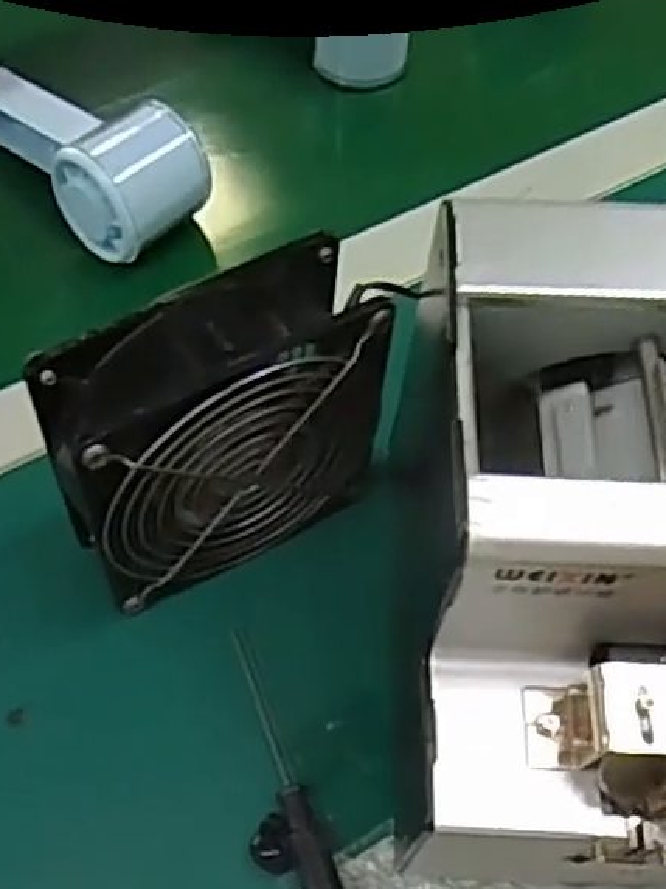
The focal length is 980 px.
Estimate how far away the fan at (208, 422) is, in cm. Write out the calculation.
Edge pixels: (49, 463), (394, 306)
Actual size: about 14.0 cm
Size in pixels = sqrt((394 - 49)^2 + (463 - 306)^2) = 379 px
Depth = focal length * actual size / size in pixels = 980 * 14.0 / 379 = 36.2 cm
